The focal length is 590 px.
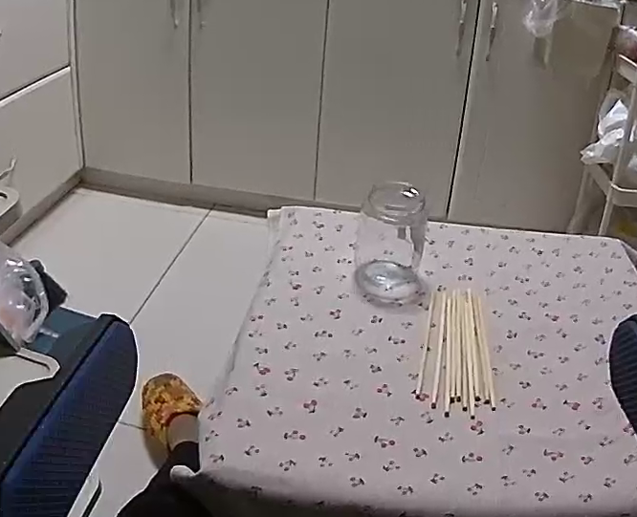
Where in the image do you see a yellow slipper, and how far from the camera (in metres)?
[169, 398], 1.086 metres

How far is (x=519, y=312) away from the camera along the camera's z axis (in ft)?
2.417

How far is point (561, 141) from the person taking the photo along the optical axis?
1.491m

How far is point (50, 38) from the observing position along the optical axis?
1.486 meters

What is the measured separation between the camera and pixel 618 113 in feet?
4.150

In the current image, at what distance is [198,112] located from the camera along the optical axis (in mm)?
1659

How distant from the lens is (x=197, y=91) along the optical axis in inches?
63.86

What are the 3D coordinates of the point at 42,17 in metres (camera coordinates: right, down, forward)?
(-0.785, -0.632, 1.414)

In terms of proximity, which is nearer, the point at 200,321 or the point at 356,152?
the point at 200,321

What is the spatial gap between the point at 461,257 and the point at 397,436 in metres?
0.359

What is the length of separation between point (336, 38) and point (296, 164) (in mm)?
392

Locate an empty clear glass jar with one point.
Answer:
[394,244]

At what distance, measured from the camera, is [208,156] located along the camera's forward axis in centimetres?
173.3

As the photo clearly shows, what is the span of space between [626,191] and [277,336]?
100.8 cm

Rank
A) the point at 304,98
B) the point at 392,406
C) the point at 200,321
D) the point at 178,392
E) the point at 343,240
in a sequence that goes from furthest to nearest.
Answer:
1. the point at 304,98
2. the point at 200,321
3. the point at 178,392
4. the point at 343,240
5. the point at 392,406

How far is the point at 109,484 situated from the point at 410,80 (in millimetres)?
1203

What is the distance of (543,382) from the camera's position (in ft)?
2.052

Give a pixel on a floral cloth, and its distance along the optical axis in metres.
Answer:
[356,433], 0.557 metres

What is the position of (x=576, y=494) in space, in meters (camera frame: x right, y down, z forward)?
(0.236, 0.235, 0.494)

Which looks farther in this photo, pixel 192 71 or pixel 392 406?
pixel 192 71
